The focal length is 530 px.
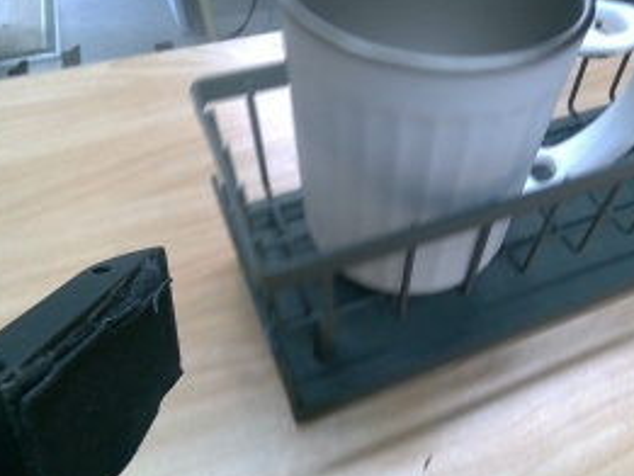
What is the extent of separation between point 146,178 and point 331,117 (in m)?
0.201

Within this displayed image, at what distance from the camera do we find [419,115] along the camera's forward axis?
0.126m

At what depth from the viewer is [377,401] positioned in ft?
0.713

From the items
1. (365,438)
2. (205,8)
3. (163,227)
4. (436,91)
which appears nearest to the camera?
(436,91)

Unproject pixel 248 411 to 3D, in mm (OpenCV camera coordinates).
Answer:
(-28, 72, 220)

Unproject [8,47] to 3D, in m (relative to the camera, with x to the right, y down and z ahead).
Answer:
(-0.873, -0.544, 1.628)

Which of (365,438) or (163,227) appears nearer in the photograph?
(365,438)

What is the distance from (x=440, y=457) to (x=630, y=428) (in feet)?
0.265

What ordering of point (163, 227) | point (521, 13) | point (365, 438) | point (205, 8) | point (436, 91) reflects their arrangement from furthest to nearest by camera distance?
point (205, 8), point (163, 227), point (365, 438), point (521, 13), point (436, 91)

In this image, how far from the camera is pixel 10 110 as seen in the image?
0.362m

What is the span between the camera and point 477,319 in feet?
0.721

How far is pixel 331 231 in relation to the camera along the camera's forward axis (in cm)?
17.9

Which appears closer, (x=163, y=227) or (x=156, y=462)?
(x=156, y=462)

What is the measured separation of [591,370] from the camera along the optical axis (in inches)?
8.59

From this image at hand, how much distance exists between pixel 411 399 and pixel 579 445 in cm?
7.0

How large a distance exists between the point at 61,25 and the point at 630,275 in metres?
1.890

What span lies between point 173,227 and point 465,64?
207mm

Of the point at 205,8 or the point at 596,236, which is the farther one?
the point at 205,8

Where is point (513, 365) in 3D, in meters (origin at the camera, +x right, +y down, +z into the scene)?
(0.087, 0.057, 0.223)

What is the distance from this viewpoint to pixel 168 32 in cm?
170.4

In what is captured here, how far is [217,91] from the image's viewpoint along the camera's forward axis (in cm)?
19.5

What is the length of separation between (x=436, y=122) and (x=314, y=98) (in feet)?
0.112

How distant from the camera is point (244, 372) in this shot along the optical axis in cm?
23.2
